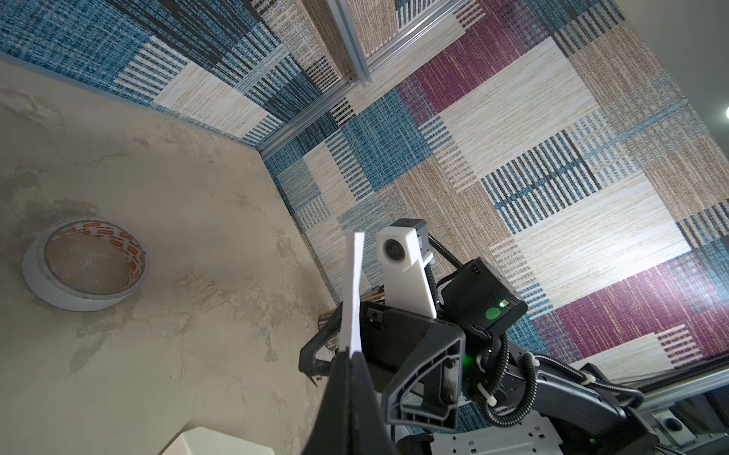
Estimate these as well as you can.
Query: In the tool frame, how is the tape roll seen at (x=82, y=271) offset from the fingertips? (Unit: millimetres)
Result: 274 mm left, 76 mm down, 155 mm forward
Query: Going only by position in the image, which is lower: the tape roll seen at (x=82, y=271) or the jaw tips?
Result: the jaw tips
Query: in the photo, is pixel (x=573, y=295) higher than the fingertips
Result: yes
